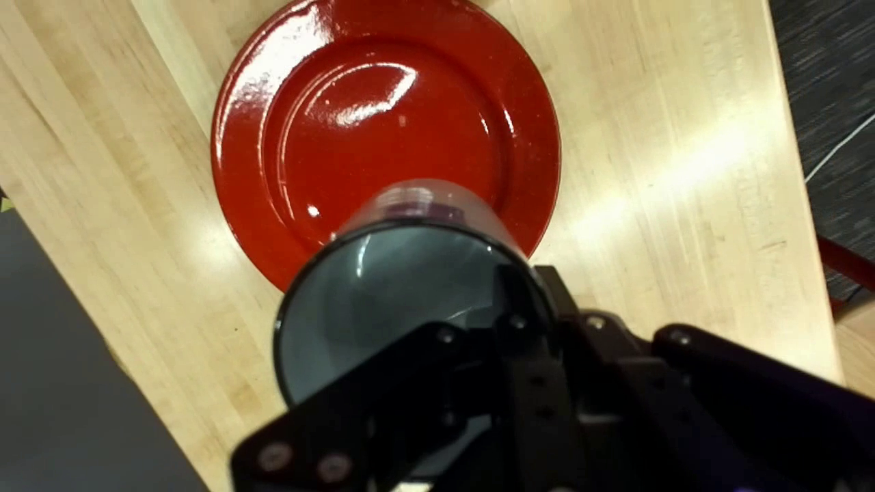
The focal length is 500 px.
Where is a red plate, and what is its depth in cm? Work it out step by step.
Pixel: (384, 91)
Endpoints: (212, 156), (552, 107)
Size in the image = √((552 − 212)² + (156 − 107)²) = 344 px
Actual size ≈ 25.1 cm
Depth = focal length × actual size / size in the image = 500 × 25.1 / 344 = 36.5 cm
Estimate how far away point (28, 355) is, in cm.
53.8
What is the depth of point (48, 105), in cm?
38.4
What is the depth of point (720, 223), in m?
0.408
